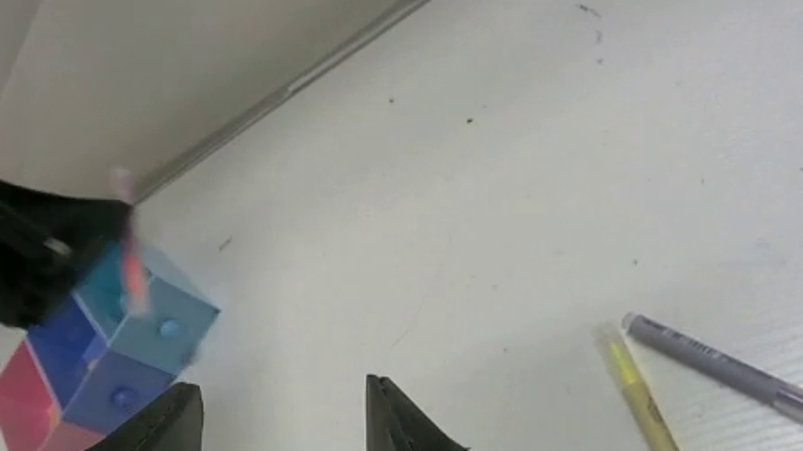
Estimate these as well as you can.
Prompt: From the gripper, is the thin grey pen at (796, 404) toward the left or right edge of the image?
Response: right

Prompt: Which way must the yellow pen at (644, 409) move, left or right in the image, to line up with the gripper?
Response: left

